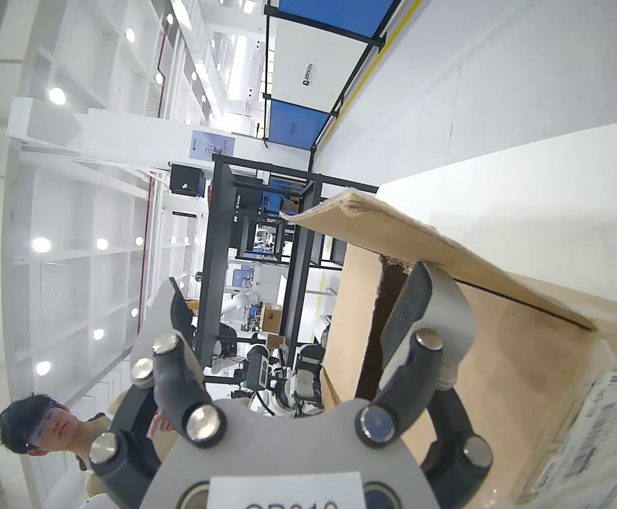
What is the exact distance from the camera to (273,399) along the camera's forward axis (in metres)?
0.51

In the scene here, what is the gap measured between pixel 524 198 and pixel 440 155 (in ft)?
4.09

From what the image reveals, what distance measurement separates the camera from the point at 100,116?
3.00m

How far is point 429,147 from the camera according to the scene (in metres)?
1.38

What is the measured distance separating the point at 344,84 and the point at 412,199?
3.13 meters

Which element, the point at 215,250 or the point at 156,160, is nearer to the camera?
the point at 215,250

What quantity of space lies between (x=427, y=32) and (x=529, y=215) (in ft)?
6.76

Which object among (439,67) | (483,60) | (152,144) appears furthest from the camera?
(152,144)

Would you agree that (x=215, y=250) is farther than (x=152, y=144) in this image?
No

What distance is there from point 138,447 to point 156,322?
1.53 inches

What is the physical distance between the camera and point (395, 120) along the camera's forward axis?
183.1cm

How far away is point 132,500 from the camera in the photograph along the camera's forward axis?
5.2 centimetres

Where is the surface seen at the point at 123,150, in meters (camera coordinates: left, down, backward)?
(2.522, -1.444, -3.171)

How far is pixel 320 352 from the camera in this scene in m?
0.48

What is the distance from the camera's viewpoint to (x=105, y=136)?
3069 millimetres

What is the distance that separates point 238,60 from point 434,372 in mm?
6335

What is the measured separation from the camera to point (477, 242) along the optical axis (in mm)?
319

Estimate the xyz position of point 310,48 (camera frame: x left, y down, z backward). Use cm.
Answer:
(-8.2, -220.1, -239.6)

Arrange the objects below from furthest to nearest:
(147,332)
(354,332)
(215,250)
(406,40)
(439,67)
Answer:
(406,40) → (439,67) → (215,250) → (354,332) → (147,332)

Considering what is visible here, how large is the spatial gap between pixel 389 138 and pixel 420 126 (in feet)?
1.31

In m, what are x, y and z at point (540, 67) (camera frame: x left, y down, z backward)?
(-0.902, -0.705, -0.764)

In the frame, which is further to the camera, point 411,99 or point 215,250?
point 411,99

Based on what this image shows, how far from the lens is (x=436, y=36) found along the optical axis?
4.609 ft
